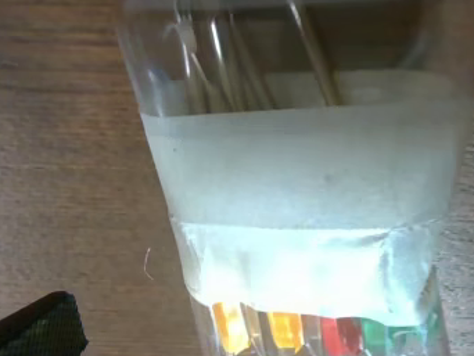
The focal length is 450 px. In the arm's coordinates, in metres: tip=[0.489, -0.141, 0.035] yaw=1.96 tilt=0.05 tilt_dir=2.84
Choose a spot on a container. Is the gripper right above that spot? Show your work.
Container: pixel (305, 281)
Spot straight below the gripper: (289, 293)
Offset right in the image ~ 0.004 m
Offset up in the image ~ 0.004 m
Image right, in the arm's axes = (cos(yaw), sin(yaw)) = (cos(1.96), sin(1.96)) = (-0.379, 0.925)
Image up, in the arm's axes = (-sin(yaw), cos(yaw)) = (-0.925, -0.379)
Move = offset right * image right + offset up * image up = 0.004 * (-0.379, 0.925) + 0.004 * (-0.925, -0.379) = (-0.005, 0.002) m
New position = tip + move = (0.489, -0.141) + (-0.005, 0.002) = (0.484, -0.139) m
Length of the move = sqrt((-0.005)**2 + 0.002**2) = 0.005 m
Lined up (within 0.02 m)? 0.005 < 0.02, so yes
